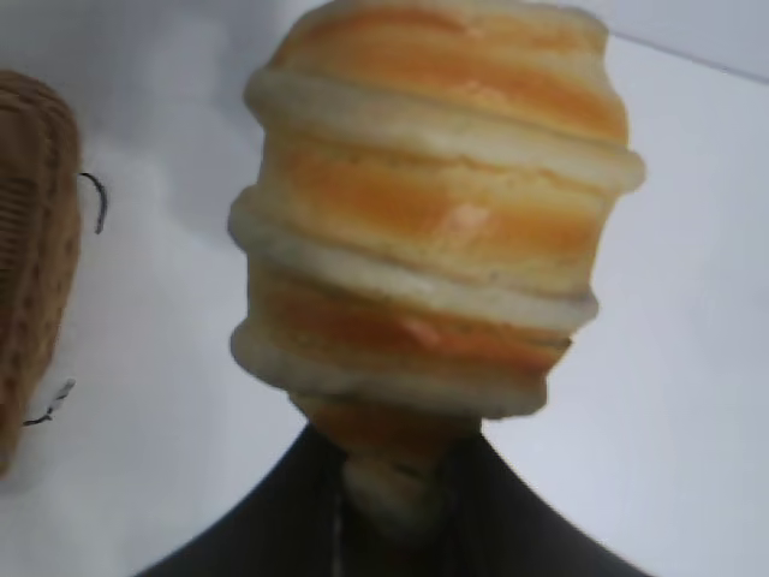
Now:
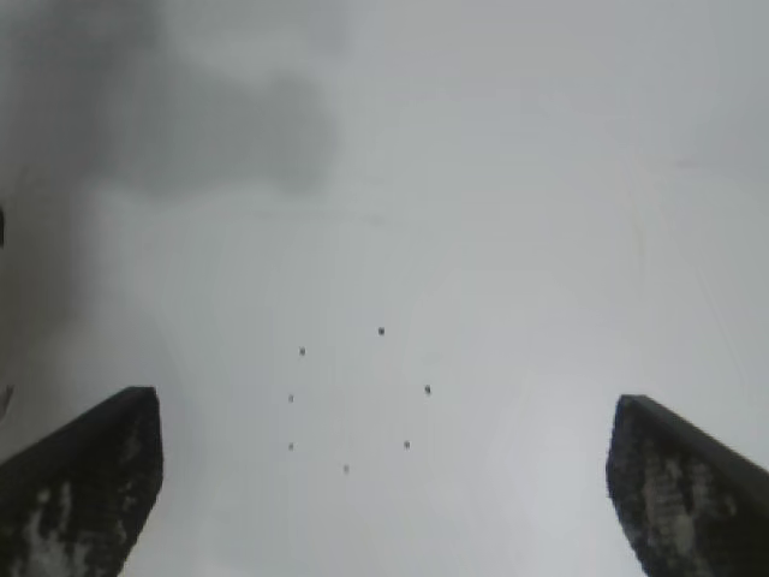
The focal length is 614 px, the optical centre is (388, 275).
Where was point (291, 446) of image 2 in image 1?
out of view
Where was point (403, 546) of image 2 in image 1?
out of view
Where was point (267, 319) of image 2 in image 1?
out of view
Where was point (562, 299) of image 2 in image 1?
out of view
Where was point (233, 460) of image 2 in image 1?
out of view
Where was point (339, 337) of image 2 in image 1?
out of view
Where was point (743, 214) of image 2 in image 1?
out of view
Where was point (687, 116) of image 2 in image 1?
out of view
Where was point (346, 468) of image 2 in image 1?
out of view
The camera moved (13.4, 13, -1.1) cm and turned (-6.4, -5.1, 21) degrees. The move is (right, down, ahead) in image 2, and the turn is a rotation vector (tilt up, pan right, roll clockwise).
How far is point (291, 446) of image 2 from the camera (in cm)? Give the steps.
In image 1: out of view, so can't triangulate
Estimated depth: about 37.7 cm
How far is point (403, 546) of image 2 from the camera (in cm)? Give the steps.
In image 1: out of view, so can't triangulate
Estimated depth: about 37.3 cm
